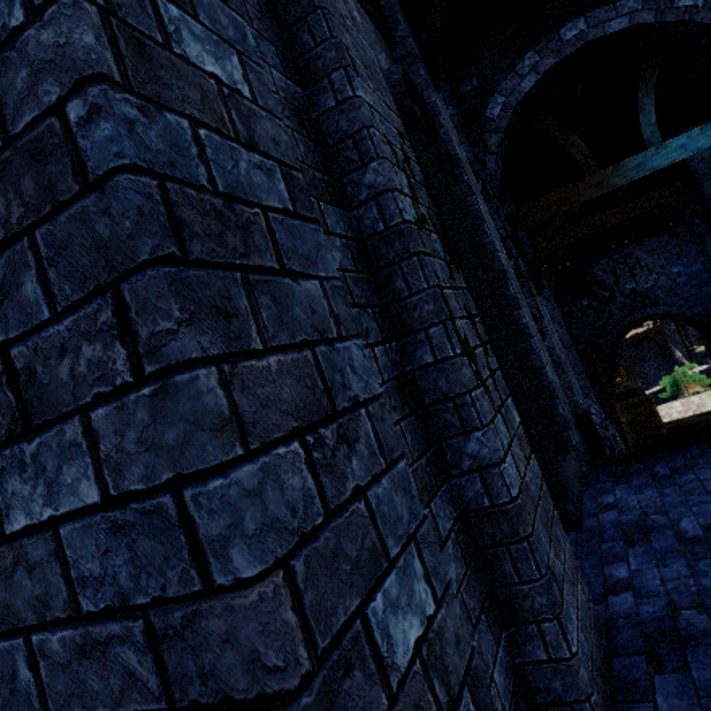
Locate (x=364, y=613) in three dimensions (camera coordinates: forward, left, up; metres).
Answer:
(1.10, -0.02, -0.52)

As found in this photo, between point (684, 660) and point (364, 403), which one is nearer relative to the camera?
point (364, 403)

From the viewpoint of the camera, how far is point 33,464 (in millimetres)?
1049

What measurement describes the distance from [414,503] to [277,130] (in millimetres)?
1186

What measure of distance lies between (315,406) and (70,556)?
0.56 m

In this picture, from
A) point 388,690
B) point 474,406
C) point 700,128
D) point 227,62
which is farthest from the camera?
point 700,128

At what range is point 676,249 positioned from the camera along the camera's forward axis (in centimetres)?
1609

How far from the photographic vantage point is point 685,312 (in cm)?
1599

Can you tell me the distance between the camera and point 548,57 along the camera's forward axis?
27.7 feet

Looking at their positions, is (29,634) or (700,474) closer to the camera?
(29,634)

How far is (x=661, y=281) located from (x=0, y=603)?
1866cm

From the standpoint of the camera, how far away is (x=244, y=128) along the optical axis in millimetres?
1353

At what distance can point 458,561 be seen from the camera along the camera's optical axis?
2449 millimetres

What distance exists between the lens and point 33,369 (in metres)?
1.03

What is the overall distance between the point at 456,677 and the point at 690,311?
1789 cm

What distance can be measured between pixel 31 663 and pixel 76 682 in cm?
13

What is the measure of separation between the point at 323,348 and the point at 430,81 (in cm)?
640

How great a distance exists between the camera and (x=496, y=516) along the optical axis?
2.62m

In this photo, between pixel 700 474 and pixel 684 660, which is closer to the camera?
pixel 684 660

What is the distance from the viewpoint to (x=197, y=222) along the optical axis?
1029 millimetres

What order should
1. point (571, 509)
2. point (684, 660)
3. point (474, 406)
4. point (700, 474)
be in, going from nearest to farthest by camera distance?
point (474, 406), point (684, 660), point (571, 509), point (700, 474)

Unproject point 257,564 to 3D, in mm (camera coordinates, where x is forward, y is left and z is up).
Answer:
(878, 161, -338)

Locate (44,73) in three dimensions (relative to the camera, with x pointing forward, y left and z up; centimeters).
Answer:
(94, 60, 55)
